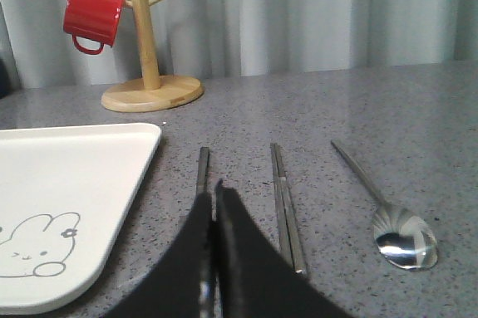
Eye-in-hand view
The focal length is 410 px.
- lateral and vertical fingertip move to the slim silver utensil at [292, 251] (inches; positive means right and down): (1.9, 4.2)
- L/R offset from the fingertips to the tray at [39, 198] (inches; positive means right): -5.9
- the slim silver utensil at [292, 251] z distance from camera (inches): 10.3
- fingertips to the tray at [39, 198] along approach axis (inches): 8.0
